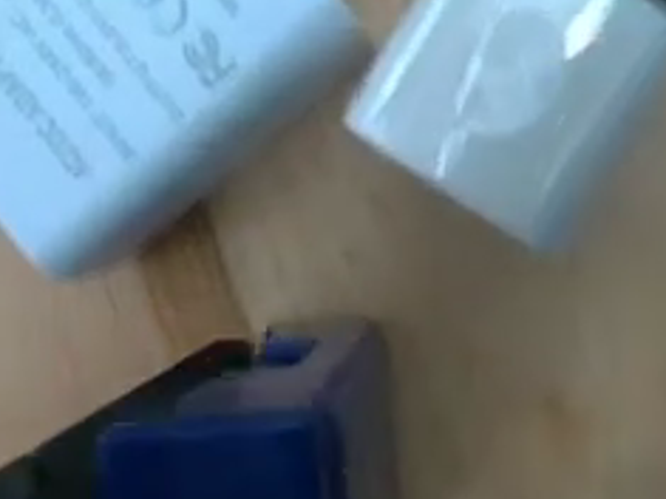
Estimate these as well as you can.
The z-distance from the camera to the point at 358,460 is eight centimetres.
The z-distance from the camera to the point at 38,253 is eleven centimetres.
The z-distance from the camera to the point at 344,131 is twelve centimetres.
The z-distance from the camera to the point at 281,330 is twelve centimetres.
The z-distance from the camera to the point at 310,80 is eleven centimetres.
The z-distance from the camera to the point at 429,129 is ten centimetres.
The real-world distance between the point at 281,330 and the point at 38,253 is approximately three centimetres.
